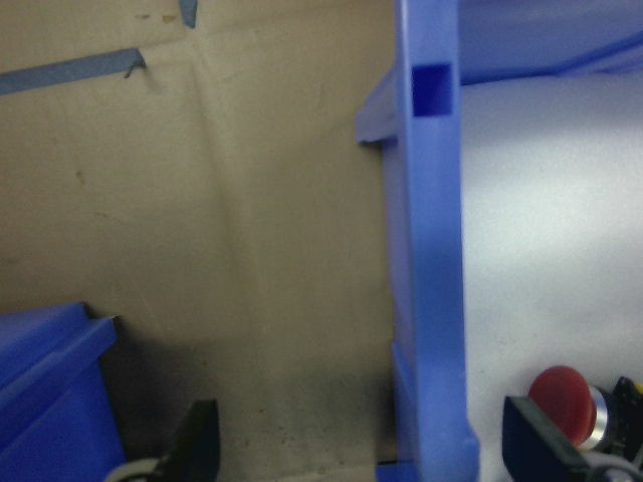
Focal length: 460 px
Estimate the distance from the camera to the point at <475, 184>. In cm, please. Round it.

about 21 cm

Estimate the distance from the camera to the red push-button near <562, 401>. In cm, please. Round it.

about 20 cm

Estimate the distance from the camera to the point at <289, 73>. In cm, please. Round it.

about 22 cm

